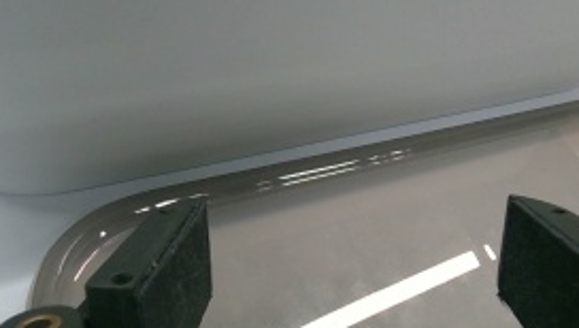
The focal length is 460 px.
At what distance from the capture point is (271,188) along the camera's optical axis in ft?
0.536

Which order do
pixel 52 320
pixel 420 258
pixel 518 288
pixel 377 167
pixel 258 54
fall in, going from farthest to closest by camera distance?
pixel 377 167 → pixel 420 258 → pixel 258 54 → pixel 518 288 → pixel 52 320

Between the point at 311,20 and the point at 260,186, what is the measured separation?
6.1cm

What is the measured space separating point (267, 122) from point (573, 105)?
158 millimetres

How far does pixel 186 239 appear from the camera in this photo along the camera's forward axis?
0.086 m

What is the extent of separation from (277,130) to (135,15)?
6.6 cm

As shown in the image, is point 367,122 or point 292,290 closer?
point 292,290

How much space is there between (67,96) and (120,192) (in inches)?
1.70

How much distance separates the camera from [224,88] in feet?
0.442

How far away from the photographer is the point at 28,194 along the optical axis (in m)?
0.147

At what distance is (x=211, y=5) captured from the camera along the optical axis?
4.37 inches

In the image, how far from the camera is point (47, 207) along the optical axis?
0.146 metres

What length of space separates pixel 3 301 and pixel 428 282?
12.6 cm

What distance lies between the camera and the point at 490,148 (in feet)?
0.642

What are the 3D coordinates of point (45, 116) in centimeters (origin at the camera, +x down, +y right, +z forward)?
(-1.2, -6.1, 12.0)

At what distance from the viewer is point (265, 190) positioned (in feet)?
0.534

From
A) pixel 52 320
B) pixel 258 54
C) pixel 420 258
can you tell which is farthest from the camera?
pixel 420 258

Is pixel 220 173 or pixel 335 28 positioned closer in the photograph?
pixel 335 28

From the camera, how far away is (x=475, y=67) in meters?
0.178

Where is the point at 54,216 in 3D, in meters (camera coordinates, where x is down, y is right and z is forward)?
(0.016, -0.072, 0.144)

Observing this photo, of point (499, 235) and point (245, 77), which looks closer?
point (245, 77)

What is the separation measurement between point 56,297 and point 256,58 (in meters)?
0.086

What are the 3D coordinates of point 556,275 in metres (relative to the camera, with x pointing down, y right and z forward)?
(0.020, 0.047, 0.078)
